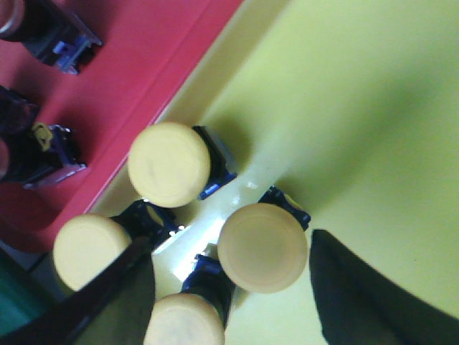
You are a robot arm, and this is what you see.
- Sorting detections by x ascending, would the yellow tray at pixel x=330, y=98 come after or before an object sitting exactly at the image centre?
= after
- If this photo were cropped to just its right half, would most of the red tray at pixel x=156, y=39 survive the crop?
= no
